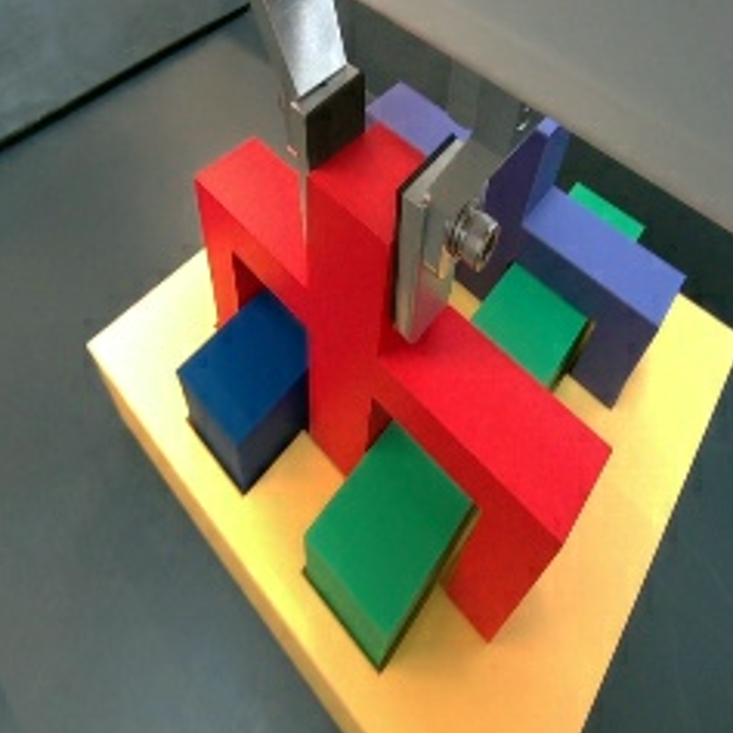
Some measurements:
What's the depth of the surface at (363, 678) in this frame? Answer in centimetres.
about 16.7 cm
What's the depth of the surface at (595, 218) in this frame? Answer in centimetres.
about 21.9 cm
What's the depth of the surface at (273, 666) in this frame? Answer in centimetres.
about 21.5 cm
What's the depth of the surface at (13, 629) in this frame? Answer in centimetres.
about 21.3 cm
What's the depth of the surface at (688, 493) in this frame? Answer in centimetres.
about 27.0 cm
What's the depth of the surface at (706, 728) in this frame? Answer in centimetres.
about 21.8 cm
